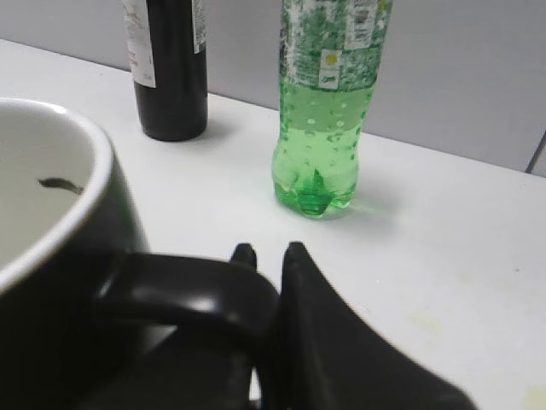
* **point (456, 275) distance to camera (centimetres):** 24.7
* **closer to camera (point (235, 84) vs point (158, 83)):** point (158, 83)
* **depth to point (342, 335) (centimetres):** 7.5
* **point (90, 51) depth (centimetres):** 48.6
